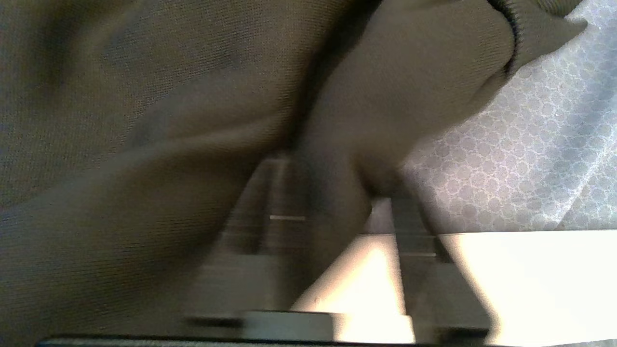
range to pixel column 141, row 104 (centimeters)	11
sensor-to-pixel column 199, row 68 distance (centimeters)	11
